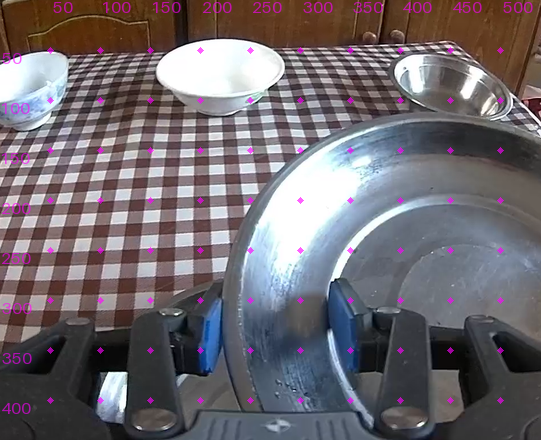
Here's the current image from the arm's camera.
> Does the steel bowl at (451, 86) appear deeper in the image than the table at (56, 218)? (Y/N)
Y.
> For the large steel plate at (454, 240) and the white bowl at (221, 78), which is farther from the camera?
white bowl
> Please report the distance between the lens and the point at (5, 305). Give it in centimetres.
29.1
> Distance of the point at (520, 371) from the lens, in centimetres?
7.6
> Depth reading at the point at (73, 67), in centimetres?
59.4
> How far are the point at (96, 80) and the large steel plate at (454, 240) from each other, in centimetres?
53.3
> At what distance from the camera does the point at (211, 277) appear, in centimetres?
32.5
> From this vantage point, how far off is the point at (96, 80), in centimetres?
54.3
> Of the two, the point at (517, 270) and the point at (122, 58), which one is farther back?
point at (122, 58)
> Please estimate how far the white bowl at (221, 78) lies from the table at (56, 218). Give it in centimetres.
27.8
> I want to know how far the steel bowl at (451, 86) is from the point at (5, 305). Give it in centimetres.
58.6
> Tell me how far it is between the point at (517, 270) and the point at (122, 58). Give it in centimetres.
63.7
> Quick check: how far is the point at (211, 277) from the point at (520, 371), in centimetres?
26.8
